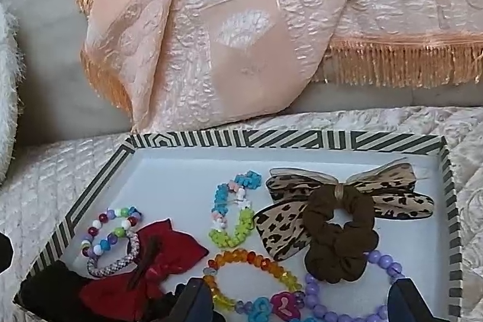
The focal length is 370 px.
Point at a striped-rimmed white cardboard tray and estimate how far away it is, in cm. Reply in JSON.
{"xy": [164, 173], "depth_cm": 37.3}
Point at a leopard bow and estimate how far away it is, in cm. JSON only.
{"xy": [391, 183], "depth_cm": 27.1}
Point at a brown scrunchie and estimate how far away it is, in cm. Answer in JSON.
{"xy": [335, 253], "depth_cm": 23.4}
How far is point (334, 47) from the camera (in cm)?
35.2
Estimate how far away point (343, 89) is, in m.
0.393
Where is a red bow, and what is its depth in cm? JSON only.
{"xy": [167, 250], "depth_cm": 27.6}
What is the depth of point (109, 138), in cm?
50.7
